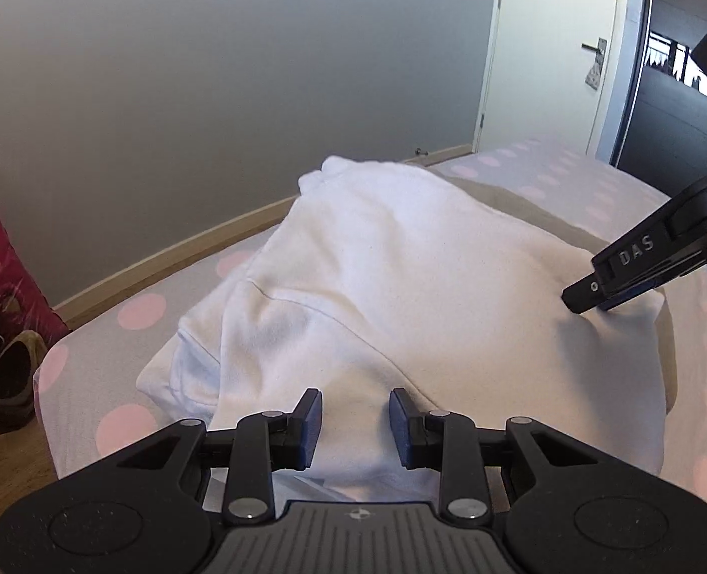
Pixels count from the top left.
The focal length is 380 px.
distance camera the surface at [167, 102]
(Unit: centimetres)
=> 105.5 centimetres.
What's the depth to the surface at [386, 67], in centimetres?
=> 160.1 centimetres.
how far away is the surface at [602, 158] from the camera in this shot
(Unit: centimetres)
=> 184.0 centimetres.
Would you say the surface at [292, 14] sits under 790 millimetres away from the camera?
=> No.
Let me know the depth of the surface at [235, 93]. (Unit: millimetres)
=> 1216 millimetres.
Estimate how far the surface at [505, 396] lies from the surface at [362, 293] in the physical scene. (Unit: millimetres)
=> 96 millimetres.
